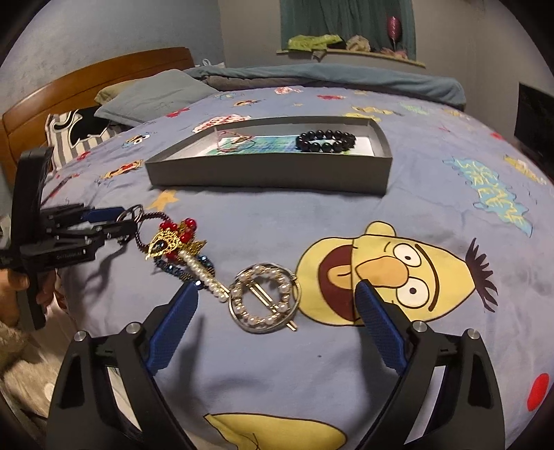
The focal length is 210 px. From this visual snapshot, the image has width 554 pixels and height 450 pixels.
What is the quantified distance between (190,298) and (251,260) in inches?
2.40

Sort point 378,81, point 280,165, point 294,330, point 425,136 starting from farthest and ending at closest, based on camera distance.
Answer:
point 378,81 > point 425,136 > point 280,165 > point 294,330

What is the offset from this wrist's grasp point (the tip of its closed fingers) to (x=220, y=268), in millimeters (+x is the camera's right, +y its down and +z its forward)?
(-42, -5, 26)

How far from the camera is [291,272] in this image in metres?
0.137

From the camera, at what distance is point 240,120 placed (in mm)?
507

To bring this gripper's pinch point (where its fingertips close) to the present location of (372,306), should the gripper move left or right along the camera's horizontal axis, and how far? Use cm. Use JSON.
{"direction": "right", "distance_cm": 4.3}

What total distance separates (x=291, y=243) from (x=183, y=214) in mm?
120

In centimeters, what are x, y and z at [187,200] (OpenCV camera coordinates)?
(-9.5, -2.9, 21.9)

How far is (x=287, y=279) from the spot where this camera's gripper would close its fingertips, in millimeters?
10

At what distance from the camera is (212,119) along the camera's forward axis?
21.85 inches

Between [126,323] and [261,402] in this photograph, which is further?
[126,323]

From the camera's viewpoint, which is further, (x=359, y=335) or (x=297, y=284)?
(x=297, y=284)

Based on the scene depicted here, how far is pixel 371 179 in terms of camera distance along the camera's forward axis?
16.3 centimetres

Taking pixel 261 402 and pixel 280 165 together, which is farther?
pixel 280 165

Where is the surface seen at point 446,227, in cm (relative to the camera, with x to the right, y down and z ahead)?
(13.7, 0.1, 12.8)

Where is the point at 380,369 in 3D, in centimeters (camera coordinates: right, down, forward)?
(5.6, 7.6, 8.4)

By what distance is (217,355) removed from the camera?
0.109m

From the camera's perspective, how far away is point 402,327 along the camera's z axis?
0.064m

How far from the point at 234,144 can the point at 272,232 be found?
0.788 feet

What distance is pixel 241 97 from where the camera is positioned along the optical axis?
2.878ft

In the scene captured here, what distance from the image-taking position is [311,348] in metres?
0.104

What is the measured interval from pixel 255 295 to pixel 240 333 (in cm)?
2.7

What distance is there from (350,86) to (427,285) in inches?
47.79

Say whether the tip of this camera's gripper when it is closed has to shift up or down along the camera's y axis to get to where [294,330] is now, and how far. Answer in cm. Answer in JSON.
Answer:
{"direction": "down", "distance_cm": 2.5}

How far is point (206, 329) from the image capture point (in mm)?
123

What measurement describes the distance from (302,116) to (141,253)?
30.9 cm

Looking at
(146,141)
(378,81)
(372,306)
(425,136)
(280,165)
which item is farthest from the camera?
(378,81)
